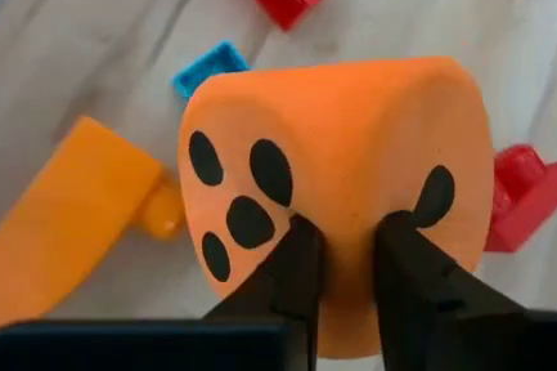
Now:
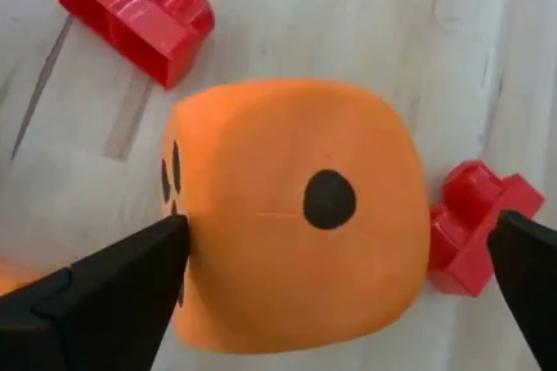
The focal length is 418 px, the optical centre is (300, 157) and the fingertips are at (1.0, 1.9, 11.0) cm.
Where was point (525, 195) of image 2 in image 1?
out of view
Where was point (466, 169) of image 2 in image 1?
[517, 150]
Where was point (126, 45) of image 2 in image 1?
out of view
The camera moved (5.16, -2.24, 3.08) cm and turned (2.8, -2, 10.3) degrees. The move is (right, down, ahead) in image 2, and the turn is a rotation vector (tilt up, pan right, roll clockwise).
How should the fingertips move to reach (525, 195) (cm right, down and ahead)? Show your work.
In image 1: out of view, so can't triangulate
Depth by eye ≈ 20.1 cm
Right of the camera = (x - centre x) × depth / focal length = (525 - 300) × 20.1 / 418 = 10.8 cm
Down from the camera = (y - centre y) × depth / focal length = (195 - 157) × 20.1 / 418 = 1.8 cm
From the fingertips = (right, down, depth) - fingertips = (10.8, 1.8, 20.1) - (1.0, 1.9, 11.0) = (9.8, -0.1, 9.1) cm
Between the fingers? no
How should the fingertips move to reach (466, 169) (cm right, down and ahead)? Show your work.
In image 1: (517, 150)
Lens distortion: small
With the camera's turn undone = (517, 150) rotated by (-2.8, 2, -10.3) degrees = (532, 130)
Parallax in x = 532 - 466 = 66 px
Pixels from centre = 532 - 300 = 232 px
Depth = (focal length × move right - pixels from centre × move ahead) / parallax = (418 × 5.16 - 232 × 3.08) / 66 = (2156.88 - 714.56) / 66 = 1442.32 / 66 = 21.9 cm
Right of the camera = (x - centre x) × depth / focal length = (466 - 300) × 21.9 / 418 = 8.7 cm
Down from the camera = (y - centre y) × depth / focal length = (169 - 157) × 21.9 / 418 = 0.6 cm
From the fingertips = (right, down, depth) - fingertips = (8.7, 0.6, 21.9) - (1.0, 1.9, 11.0) = (7.7, -1.3, 10.9) cm
Between the fingers? no
